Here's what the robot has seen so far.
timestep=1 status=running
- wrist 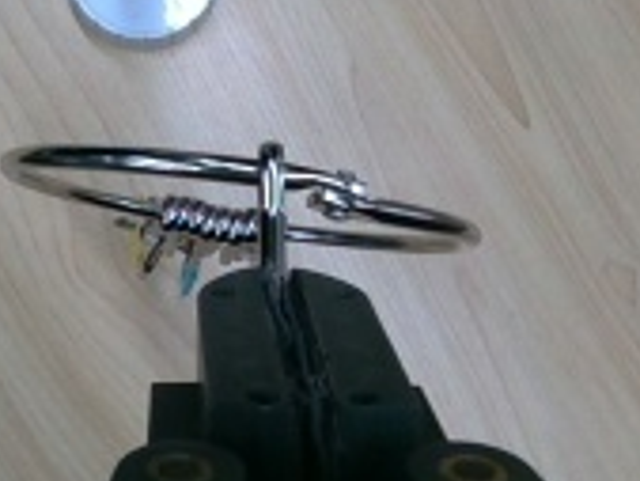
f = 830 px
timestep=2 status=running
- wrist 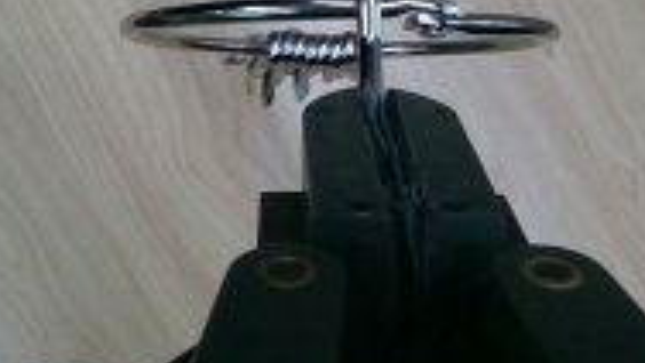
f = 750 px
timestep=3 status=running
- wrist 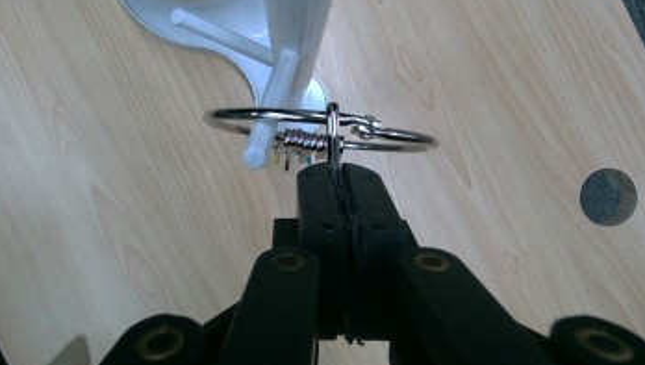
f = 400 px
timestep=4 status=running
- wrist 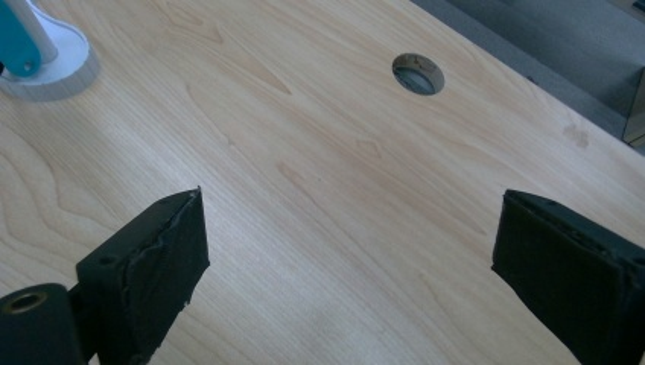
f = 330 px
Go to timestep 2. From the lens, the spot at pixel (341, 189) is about 8.8 cm away.
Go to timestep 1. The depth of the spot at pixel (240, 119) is 32.3 cm.
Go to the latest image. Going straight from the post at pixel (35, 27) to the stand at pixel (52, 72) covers 2.6 cm.
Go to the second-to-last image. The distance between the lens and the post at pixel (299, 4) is 11.1 cm.
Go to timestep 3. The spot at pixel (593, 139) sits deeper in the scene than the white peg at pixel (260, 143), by 26.0 cm.
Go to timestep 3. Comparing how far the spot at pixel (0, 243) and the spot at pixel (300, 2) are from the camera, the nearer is the spot at pixel (300, 2).
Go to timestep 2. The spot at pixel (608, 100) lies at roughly 37.8 cm from the camera.
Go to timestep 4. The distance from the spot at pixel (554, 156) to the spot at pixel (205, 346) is 30.7 cm.
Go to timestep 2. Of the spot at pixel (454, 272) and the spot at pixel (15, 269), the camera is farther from the spot at pixel (15, 269).
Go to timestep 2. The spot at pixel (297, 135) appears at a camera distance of 36.3 cm.
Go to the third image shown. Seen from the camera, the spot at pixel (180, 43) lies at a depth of 31.9 cm.
